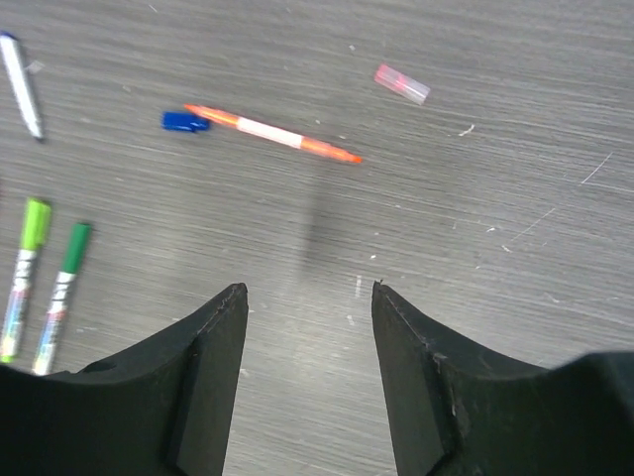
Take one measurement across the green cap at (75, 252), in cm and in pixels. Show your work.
Actual size ~ 4.2 cm
Endpoints: (70, 272), (83, 223)
Size in pixels = sqrt((83 - 70)**2 + (272 - 223)**2) = 51 px
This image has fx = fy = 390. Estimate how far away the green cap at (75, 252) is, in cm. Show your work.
Depth = focal length * actual size / size in pixels = 390 * 4.2 / 51 = 32.1 cm
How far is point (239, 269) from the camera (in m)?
0.30
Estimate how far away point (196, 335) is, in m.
0.09
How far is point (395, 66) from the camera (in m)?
0.28
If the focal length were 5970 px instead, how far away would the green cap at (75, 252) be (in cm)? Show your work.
Depth = focal length * actual size / size in pixels = 5970 * 4.2 / 51 = 491.6 cm
